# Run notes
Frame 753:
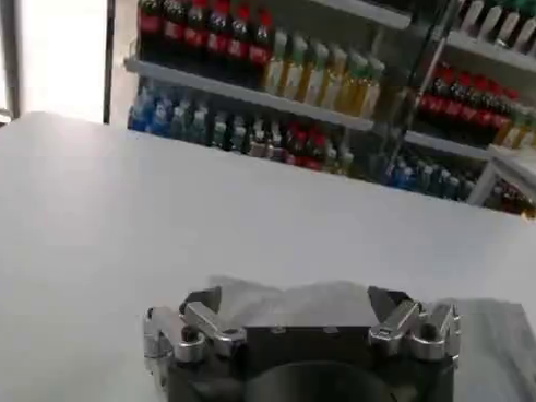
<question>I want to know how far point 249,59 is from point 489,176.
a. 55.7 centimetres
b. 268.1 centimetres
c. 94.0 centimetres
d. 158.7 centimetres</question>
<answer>c.</answer>
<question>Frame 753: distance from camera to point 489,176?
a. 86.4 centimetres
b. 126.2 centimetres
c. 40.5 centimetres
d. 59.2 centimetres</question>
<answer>b.</answer>
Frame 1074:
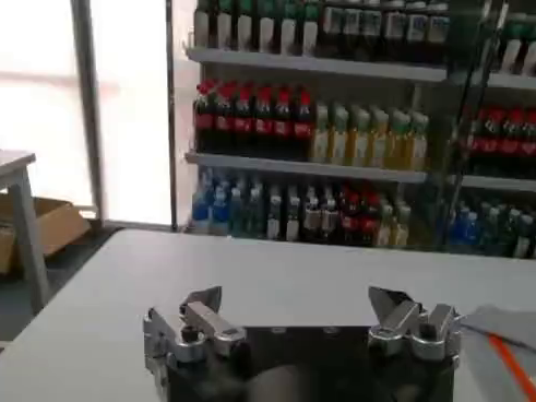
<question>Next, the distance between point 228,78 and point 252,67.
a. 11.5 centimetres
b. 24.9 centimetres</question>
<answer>a.</answer>
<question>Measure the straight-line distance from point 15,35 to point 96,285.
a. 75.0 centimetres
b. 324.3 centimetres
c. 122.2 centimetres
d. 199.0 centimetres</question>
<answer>d.</answer>
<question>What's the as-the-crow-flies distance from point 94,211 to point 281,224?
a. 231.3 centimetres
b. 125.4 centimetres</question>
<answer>b.</answer>
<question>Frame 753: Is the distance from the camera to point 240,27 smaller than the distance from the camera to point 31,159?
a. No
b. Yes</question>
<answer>a.</answer>
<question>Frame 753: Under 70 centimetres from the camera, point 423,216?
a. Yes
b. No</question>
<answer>a.</answer>
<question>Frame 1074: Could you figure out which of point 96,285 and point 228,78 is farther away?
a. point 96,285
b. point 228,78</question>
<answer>b.</answer>
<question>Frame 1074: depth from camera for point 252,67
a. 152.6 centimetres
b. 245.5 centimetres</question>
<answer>a.</answer>
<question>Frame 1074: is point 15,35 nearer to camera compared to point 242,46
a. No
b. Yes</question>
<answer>a.</answer>
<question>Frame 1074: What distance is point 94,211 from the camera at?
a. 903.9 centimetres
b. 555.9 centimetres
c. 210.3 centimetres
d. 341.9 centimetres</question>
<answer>c.</answer>
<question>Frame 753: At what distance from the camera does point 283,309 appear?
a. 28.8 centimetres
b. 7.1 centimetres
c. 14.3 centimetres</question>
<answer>a.</answer>
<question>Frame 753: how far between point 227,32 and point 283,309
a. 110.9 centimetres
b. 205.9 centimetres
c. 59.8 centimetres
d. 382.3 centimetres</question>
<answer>a.</answer>
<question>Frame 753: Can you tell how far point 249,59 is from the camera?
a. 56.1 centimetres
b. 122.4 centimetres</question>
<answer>b.</answer>
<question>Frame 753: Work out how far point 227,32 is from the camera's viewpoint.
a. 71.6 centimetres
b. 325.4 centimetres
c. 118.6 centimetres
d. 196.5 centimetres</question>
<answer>c.</answer>
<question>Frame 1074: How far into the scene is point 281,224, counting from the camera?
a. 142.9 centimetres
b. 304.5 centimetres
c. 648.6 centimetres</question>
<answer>a.</answer>
